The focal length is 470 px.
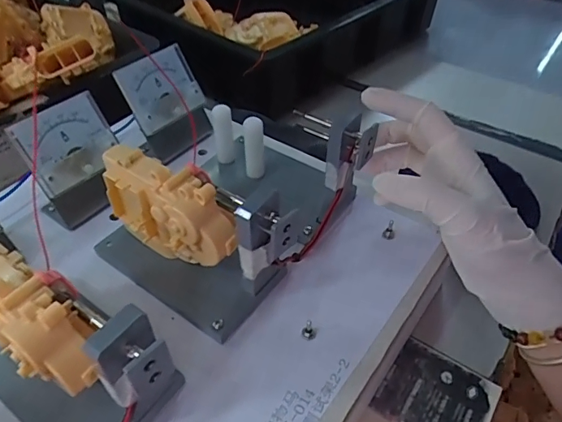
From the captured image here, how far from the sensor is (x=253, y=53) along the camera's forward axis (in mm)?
498

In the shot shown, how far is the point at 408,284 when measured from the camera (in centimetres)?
31.8

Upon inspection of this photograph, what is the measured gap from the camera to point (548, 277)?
0.28 m

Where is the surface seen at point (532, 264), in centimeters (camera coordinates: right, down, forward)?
(14.7, 3.1, 27.3)

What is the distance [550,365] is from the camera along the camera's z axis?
298mm

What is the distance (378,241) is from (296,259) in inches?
2.54

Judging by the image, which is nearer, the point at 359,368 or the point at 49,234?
the point at 359,368

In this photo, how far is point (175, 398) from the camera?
0.859ft

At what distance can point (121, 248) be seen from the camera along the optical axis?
0.33 meters

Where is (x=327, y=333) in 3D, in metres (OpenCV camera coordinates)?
(0.029, 0.076, 0.290)

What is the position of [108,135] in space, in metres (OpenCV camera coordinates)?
(-0.132, -0.058, 0.355)

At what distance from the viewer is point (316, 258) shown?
0.33 meters

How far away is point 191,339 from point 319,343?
7.9cm

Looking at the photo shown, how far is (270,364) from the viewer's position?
27.5 cm

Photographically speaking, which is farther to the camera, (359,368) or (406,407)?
(406,407)

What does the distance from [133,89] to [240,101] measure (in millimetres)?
209

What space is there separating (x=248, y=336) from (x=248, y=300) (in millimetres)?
23

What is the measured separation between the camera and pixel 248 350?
28.3 centimetres

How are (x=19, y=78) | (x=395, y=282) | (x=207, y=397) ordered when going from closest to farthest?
(x=207, y=397) < (x=395, y=282) < (x=19, y=78)

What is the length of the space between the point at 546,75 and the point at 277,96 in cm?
82.1

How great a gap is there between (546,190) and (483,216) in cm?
28.5

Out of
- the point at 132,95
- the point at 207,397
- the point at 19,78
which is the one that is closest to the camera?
the point at 207,397

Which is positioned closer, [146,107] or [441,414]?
[441,414]
